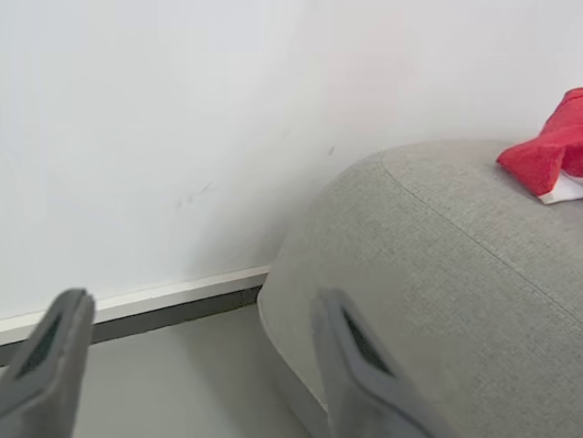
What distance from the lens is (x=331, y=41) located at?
0.583 m

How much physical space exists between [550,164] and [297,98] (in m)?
0.250

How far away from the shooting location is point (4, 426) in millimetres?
68

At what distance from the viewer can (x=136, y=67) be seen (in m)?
0.449

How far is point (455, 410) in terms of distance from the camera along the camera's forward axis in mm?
437

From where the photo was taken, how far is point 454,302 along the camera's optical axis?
447 millimetres

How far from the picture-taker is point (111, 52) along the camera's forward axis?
42.6cm

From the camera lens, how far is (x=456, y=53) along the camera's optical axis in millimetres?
740

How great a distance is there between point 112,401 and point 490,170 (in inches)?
17.94

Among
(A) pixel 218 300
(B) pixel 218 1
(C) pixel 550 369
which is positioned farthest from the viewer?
(A) pixel 218 300

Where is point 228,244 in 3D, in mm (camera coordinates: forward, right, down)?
(682, -81, 32)

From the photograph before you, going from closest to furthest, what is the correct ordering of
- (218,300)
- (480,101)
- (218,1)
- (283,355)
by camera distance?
(218,1) → (283,355) → (218,300) → (480,101)

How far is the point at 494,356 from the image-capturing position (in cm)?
42.2

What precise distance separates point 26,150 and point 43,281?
0.157m

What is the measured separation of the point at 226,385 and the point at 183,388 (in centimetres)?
5.7

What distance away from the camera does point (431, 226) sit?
1.567 ft

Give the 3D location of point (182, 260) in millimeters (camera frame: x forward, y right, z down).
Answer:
(642, -133, 51)

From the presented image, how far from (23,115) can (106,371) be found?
1.082ft

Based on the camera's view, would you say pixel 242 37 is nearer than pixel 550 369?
No

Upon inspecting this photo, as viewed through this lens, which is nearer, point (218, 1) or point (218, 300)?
point (218, 1)

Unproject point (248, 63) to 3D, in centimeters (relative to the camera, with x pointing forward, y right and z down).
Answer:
(52.8, -4.3, -14.9)

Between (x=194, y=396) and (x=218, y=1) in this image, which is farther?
(x=194, y=396)

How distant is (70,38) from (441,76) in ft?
1.649
